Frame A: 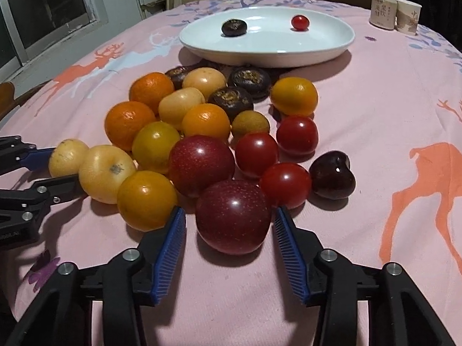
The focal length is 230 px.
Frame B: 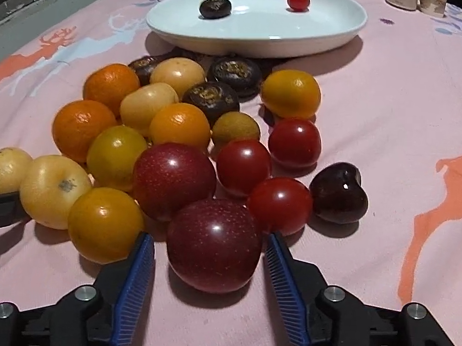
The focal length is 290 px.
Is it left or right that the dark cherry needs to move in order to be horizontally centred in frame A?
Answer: left
